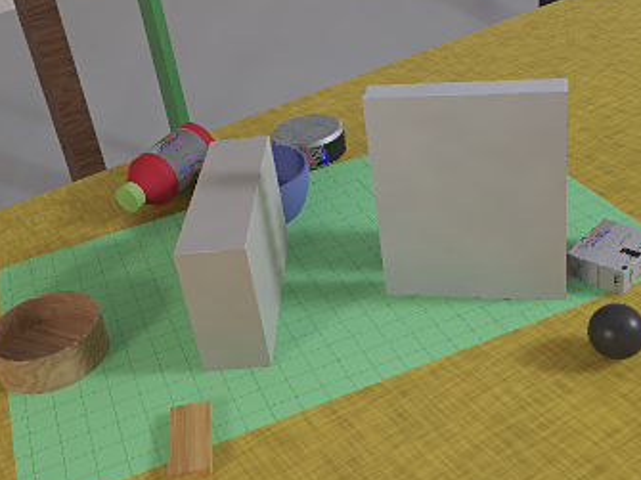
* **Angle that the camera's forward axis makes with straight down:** 57°
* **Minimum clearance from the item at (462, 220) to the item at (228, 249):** 9.7 centimetres
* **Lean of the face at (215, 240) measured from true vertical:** 89°
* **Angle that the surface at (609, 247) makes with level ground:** 0°
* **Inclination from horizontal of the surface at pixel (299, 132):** 0°
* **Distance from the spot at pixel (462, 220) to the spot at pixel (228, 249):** 19.6 centimetres
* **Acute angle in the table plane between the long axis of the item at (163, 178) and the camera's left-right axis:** 61°
